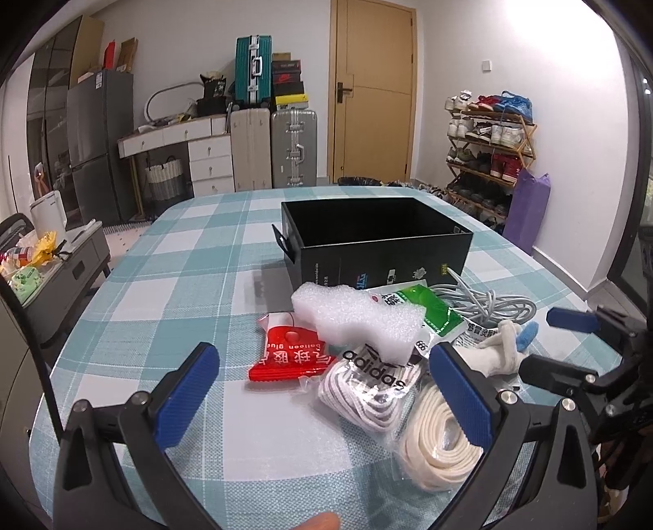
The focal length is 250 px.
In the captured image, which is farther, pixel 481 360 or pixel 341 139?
pixel 341 139

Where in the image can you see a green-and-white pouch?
(429, 306)

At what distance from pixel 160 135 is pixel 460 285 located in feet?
6.884

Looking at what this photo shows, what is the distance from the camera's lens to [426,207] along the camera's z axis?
11.29 inches

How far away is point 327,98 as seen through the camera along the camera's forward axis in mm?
1952

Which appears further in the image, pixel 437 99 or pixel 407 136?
pixel 407 136

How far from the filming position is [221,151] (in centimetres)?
162.3

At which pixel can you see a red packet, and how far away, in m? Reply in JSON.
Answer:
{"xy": [292, 357], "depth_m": 0.158}

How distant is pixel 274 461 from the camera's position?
11.5 cm

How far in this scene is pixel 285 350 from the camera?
162 mm

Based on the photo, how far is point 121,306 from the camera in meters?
0.216

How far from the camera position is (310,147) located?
174.1 cm

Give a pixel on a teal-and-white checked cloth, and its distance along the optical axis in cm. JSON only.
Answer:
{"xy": [184, 285], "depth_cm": 25.7}

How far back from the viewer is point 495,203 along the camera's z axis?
51.32 inches

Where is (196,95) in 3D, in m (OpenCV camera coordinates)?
(-1.087, -1.479, 1.515)

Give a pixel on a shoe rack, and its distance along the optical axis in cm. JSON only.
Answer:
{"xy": [486, 151], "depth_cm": 137.5}

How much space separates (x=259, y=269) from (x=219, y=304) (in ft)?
0.236

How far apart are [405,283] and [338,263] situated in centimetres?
7.3

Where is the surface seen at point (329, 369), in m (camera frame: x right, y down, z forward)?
(0.003, 0.062, 0.151)

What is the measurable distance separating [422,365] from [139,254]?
0.405m

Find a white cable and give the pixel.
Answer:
(490,306)

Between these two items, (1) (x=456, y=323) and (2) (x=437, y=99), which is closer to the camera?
(1) (x=456, y=323)

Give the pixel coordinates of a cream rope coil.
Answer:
(441,444)
